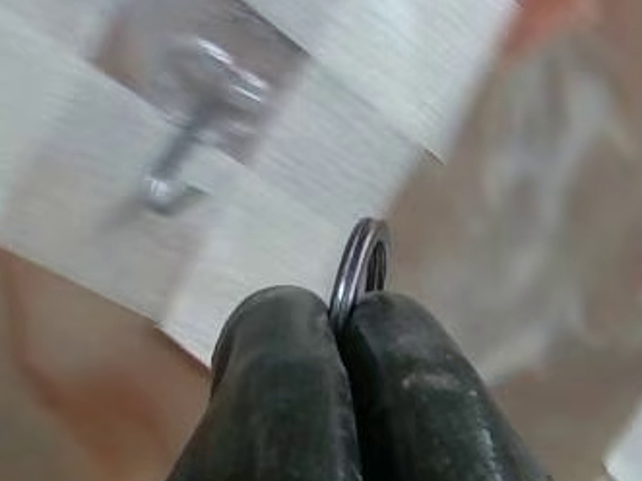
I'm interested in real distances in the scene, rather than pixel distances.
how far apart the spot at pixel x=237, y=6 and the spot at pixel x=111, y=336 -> 2.5in
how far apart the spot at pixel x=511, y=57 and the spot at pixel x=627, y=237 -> 2.6in
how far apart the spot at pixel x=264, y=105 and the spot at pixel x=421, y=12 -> 1.4in
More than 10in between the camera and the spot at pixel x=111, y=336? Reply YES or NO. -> NO
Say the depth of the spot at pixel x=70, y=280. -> 5.4in
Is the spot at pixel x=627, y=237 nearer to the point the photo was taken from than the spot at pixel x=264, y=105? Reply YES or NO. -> NO
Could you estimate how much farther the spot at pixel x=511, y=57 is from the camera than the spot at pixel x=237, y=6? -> 1.3in
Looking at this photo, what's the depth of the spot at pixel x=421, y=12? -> 6.1in
